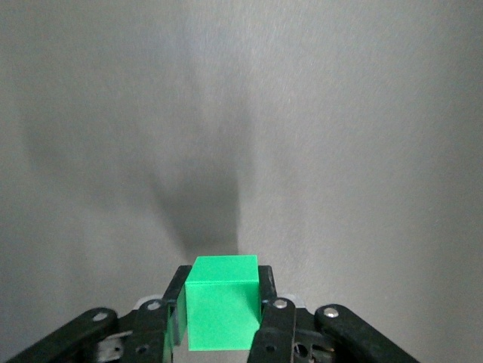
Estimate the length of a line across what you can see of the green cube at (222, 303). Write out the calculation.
True size ≈ 3.2 cm
Edge pixels: (186, 304), (259, 302)
Size in pixels = √((259 − 186)² + (304 − 302)²) = 73 px
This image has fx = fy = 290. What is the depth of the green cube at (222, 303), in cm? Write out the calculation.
Distance from the camera = focal length × true size ÷ size in pixels = 290 × 3.2 ÷ 73 = 12.7 cm
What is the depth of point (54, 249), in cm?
19.0
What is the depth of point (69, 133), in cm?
17.9
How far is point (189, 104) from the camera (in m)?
0.183
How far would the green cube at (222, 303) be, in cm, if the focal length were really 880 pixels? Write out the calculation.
Distance from the camera = focal length × true size ÷ size in pixels = 880 × 3.2 ÷ 73 = 38.6 cm
